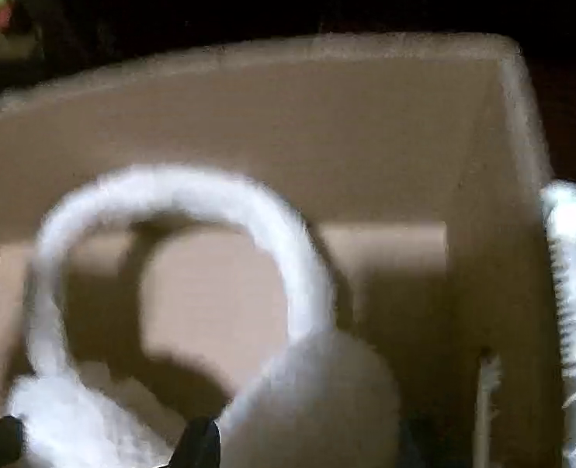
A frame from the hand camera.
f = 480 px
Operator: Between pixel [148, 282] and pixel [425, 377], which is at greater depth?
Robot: pixel [148, 282]
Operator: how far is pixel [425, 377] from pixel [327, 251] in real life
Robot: 0.088 meters
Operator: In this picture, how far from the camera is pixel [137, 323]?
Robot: 0.284 meters
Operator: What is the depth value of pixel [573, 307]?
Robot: 0.244 meters
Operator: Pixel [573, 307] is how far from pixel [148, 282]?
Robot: 0.257 meters
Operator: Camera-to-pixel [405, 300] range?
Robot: 0.257 meters
